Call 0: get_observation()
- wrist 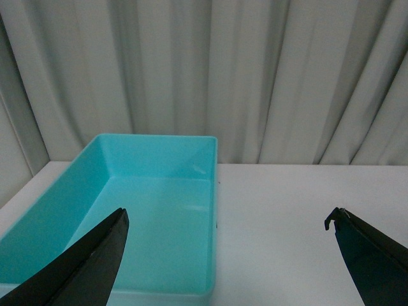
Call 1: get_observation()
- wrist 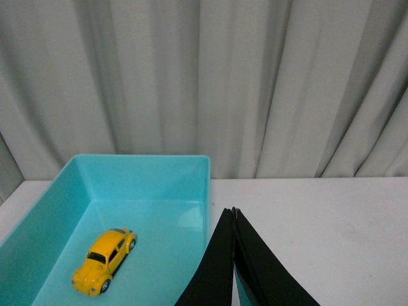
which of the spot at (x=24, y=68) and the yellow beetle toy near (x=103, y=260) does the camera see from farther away spot at (x=24, y=68)
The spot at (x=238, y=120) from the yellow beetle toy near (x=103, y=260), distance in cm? 31.2
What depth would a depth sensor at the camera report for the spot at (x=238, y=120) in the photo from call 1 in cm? 46.6
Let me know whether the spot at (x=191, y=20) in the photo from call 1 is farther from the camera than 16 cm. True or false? true
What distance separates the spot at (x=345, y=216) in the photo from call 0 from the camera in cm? 9.4
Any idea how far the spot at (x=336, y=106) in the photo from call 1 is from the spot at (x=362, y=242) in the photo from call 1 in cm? 23.6
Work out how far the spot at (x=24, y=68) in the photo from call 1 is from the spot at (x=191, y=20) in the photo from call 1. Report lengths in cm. 27.8
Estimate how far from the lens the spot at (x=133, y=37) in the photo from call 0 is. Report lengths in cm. 45.4
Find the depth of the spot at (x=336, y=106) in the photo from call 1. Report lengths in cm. 44.3
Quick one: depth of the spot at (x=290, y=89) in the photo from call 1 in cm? 42.2
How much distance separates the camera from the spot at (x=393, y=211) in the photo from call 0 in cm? 48.0
